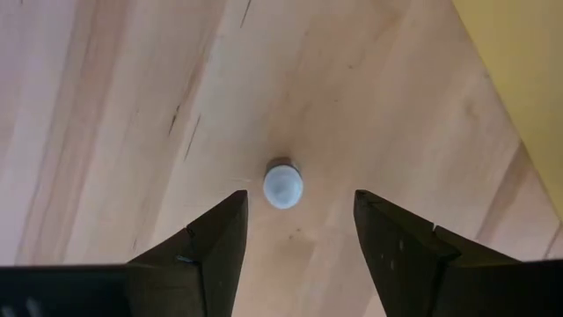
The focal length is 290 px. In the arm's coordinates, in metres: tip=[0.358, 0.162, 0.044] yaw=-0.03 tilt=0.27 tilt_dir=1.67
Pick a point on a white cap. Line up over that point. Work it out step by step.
White cap: at (282, 180)
Going straight down, the gripper lands at: (305, 199)
Offset right in the image ≈ -0.010 m
Offset up in the image ≈ 0.008 m
Image right, in the arm's axes = (cos(yaw), sin(yaw)) = (cos(-0.03), sin(-0.03)) = (1.000, -0.030)
Image up, in the arm's axes = (-sin(yaw), cos(yaw)) = (0.030, 1.000)
Move = offset right × image right + offset up × image up = -0.010 × (1.000, -0.030) + 0.008 × (0.030, 1.000) = (-0.010, 0.008) m
New position = tip + move = (0.358, 0.162) + (-0.010, 0.008) = (0.348, 0.170) m
Length of the move = √((-0.010)² + 0.008²) = 0.013 m
Already lined up (within 0.02 m)? 0.013 < 0.02, so yes
